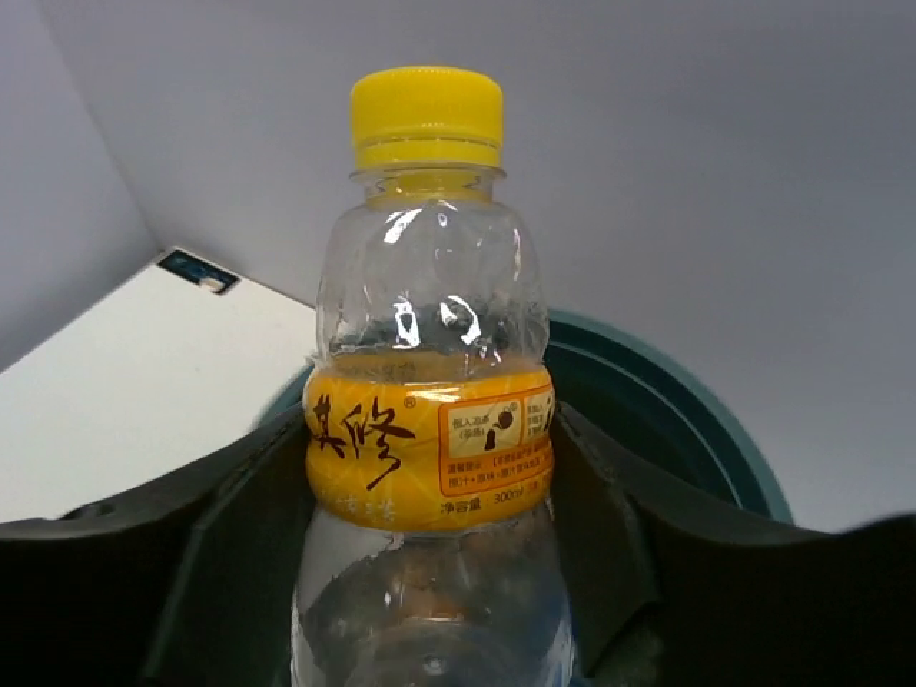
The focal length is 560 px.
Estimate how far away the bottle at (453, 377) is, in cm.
13.0
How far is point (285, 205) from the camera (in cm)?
53.4
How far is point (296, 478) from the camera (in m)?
0.12
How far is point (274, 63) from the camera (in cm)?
42.7
